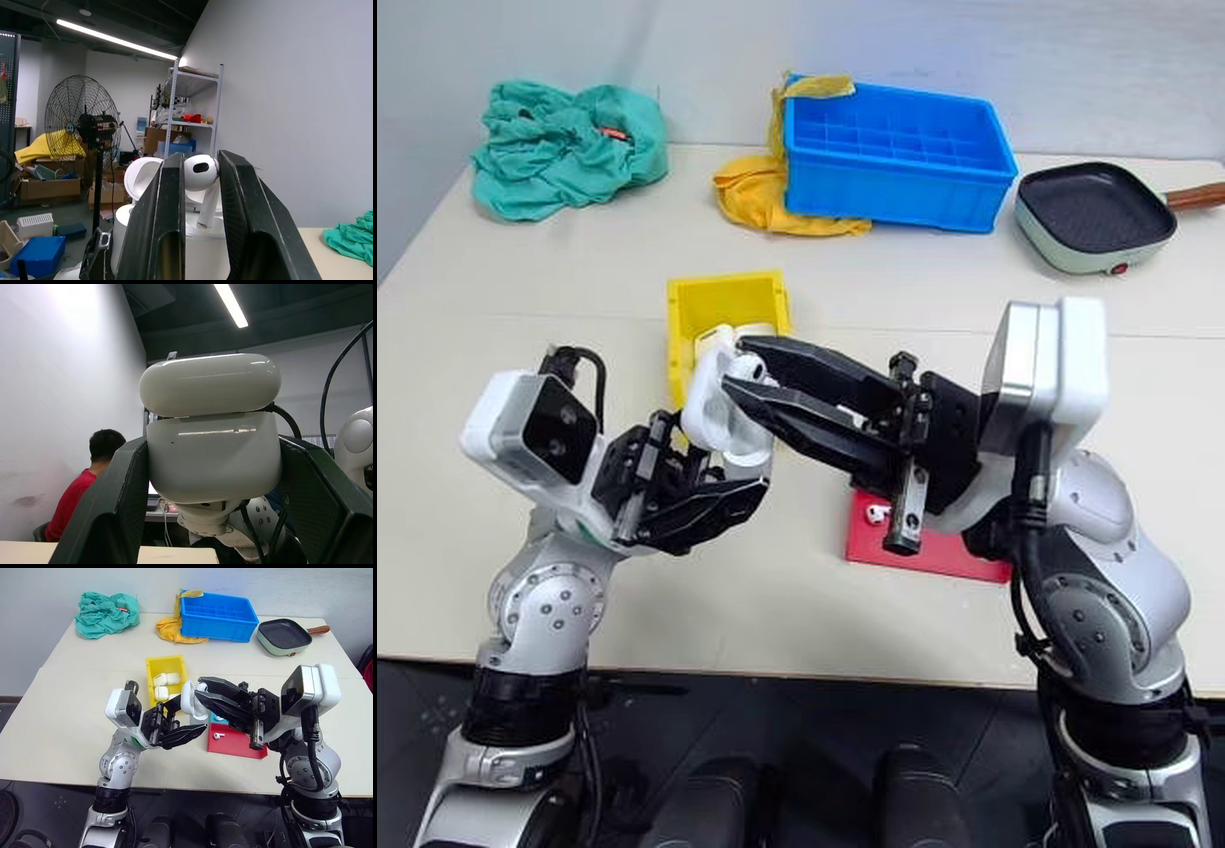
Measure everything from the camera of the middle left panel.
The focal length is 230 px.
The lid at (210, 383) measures 21 mm across.
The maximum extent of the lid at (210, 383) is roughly 51 mm.
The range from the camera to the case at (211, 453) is 87 mm.
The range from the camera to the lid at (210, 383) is 81 mm.
